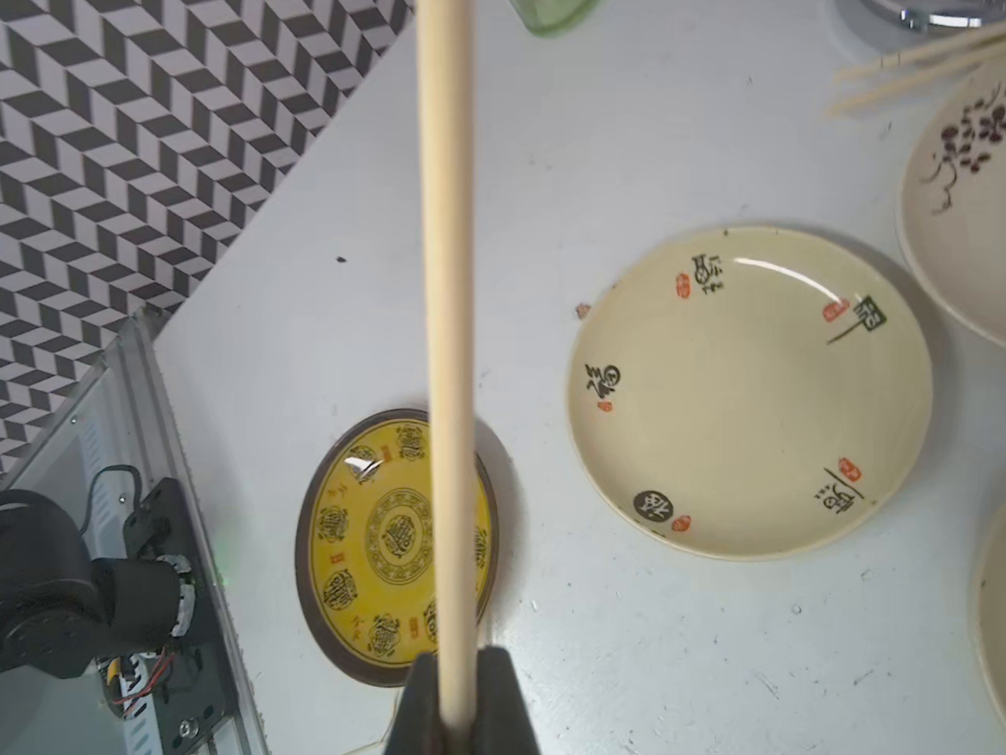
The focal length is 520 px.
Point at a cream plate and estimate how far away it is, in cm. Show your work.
Location: (753, 371)
Edges: (750, 228), (750, 558)
Size in the image = 558 - 228 = 330 px
Actual size: about 15.2 cm
Depth = focal length * actual size / size in the image = 520 * 15.2 / 330 = 24.0 cm
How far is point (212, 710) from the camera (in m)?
0.360
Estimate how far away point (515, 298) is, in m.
0.340
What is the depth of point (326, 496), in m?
0.357
